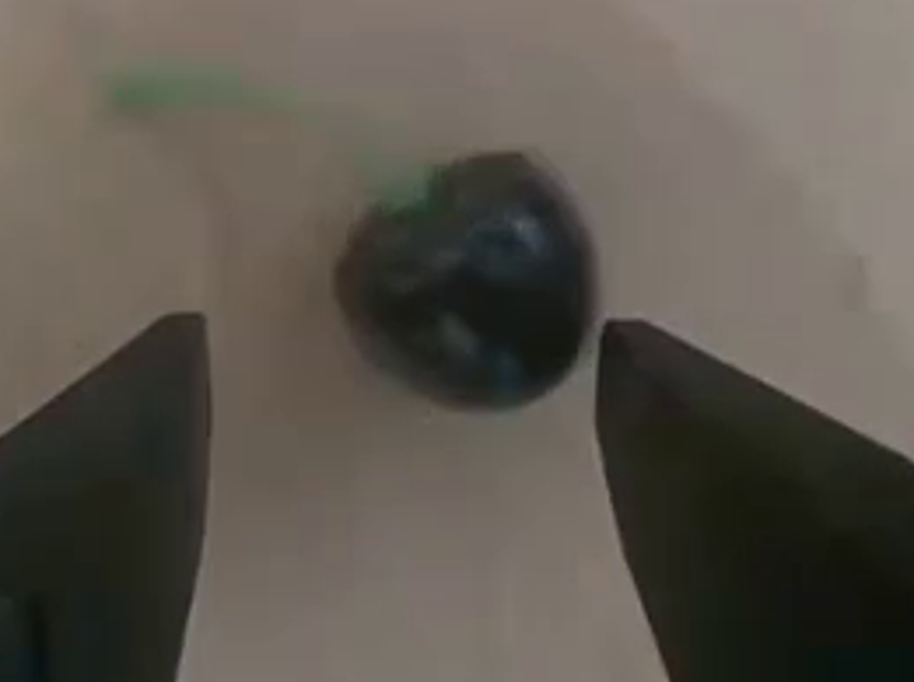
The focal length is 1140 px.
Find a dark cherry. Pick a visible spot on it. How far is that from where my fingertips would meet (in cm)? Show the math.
Where the fingertips would meet: at (411, 411), depth ≈ 10.9 cm
Dark cherry: at (467, 278), depth ≈ 11.6 cm
Ahead = object depth - fingertip depth = 11.6 - 10.9 = 0.7 cm
Right of the fingertips ≈ 0.6 cm
Down from the fingertips ≈ -1.2 cm
Total distance = sqrt(ahead^2 + right^2 + down^2) = sqrt(0.7^2 + 0.6^2 + (-1.2)^2) = 1.5 cm
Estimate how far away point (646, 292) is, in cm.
13.7
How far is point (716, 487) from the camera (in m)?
0.08
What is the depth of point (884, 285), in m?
0.14
